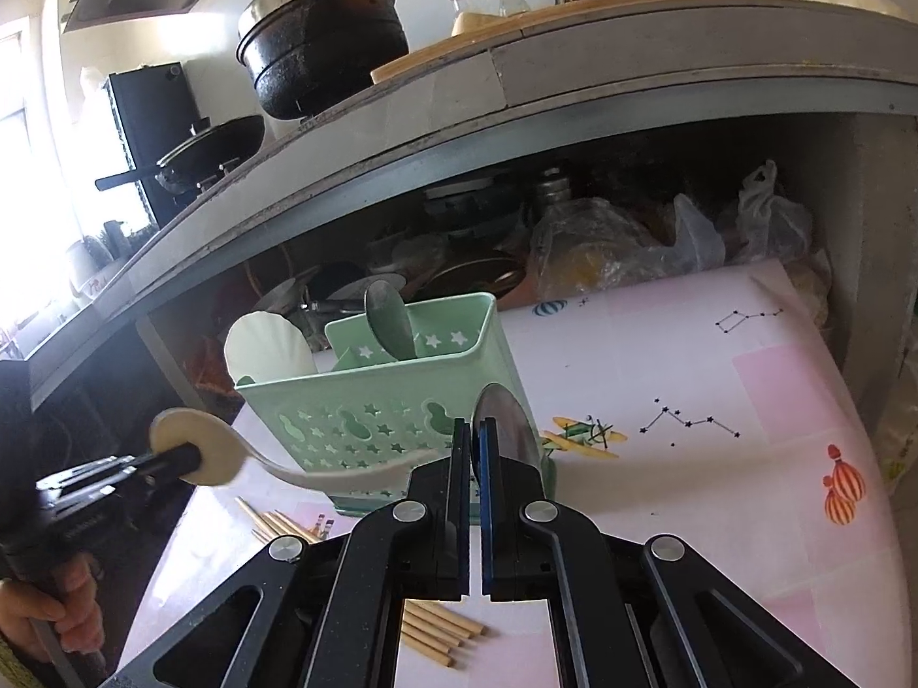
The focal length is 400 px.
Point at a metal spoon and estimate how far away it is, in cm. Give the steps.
Pixel: (383, 307)
Edge pixels: (369, 326), (408, 315)
Span in the image = √((408 - 369)² + (326 - 315)²) = 41 px
Real span ≈ 2.3 cm
Depth = focal length · real span / span in the image = 400 · 2.3 / 41 = 22.4 cm
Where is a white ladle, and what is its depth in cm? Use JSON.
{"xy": [224, 448], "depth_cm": 18.5}
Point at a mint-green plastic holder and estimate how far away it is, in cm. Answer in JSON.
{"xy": [372, 410], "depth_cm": 20.7}
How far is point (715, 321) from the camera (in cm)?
32.9
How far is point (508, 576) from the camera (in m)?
0.066
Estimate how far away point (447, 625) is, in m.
0.189
